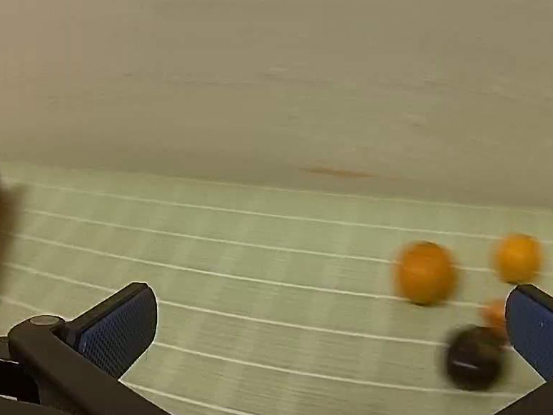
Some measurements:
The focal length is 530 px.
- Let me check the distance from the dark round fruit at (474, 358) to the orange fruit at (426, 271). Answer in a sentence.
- They're about 6.4 centimeters apart.
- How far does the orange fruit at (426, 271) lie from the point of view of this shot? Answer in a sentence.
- The orange fruit at (426, 271) sits about 30.8 centimeters away.
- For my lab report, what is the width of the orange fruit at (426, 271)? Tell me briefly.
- About 3.7 centimeters across.
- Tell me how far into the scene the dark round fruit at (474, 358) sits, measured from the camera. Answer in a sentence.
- I'd say 25.9 centimeters.
